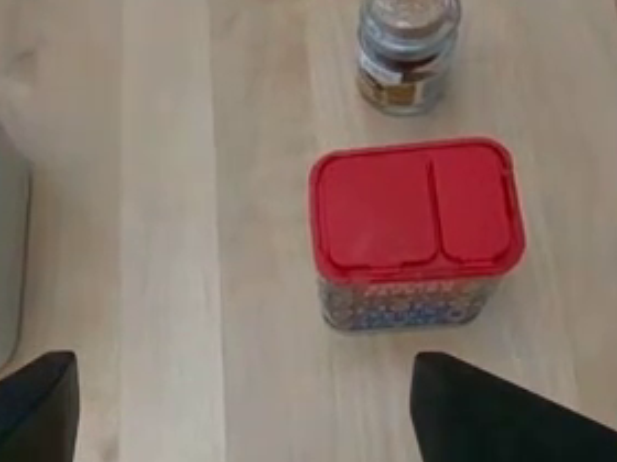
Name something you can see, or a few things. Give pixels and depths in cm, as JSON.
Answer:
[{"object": "round jar", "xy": [408, 36], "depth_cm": 29.5}]

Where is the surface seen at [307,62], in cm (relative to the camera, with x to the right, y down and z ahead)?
(-0.2, -8.2, 35.7)

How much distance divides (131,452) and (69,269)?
0.091 m

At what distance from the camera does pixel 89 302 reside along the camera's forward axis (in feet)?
1.044

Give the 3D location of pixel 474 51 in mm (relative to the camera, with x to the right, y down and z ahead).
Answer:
(74, -83, 354)

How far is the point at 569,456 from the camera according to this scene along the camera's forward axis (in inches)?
3.00

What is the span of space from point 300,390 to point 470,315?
75 mm

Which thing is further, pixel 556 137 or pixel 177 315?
pixel 556 137

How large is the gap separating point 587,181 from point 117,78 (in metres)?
0.224

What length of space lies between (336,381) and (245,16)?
190 millimetres

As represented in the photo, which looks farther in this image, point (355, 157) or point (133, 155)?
point (133, 155)

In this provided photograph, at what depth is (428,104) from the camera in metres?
0.341

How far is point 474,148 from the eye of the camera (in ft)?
0.813

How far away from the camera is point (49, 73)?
0.364 metres

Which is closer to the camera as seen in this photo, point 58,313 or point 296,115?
point 58,313

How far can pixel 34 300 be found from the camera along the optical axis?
319mm

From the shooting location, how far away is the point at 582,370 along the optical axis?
301 millimetres

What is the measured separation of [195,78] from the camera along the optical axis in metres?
0.358
